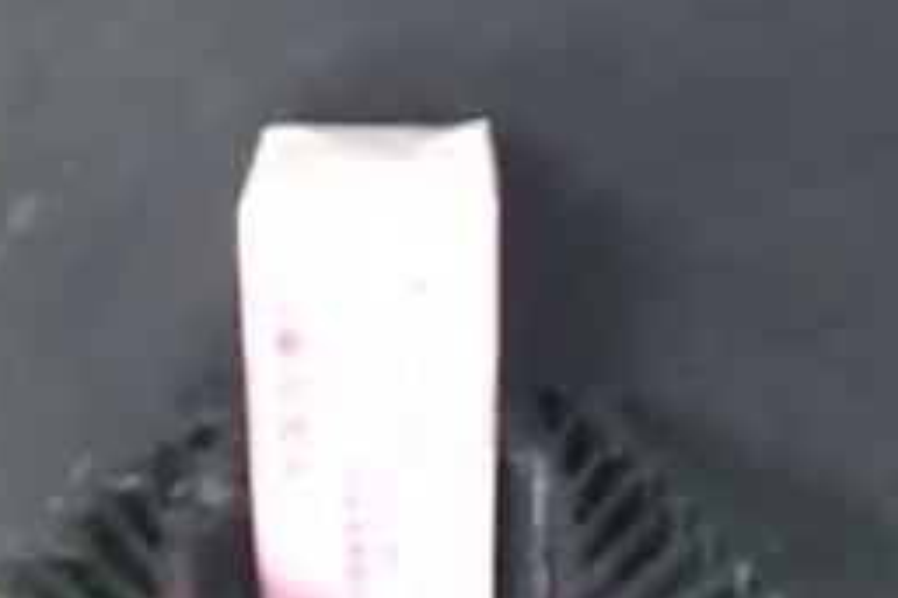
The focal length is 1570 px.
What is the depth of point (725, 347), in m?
0.13
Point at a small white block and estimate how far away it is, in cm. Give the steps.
Position in the image: (368, 281)
Opposite edges: (256, 538), (494, 538)
Span in the image = 494 − 256 = 238 px
True span ≈ 1.7 cm
Distance = focal length × true span / span in the image = 1570 × 1.7 / 238 = 11.2 cm
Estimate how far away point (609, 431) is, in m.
0.12
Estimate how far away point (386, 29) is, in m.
0.12
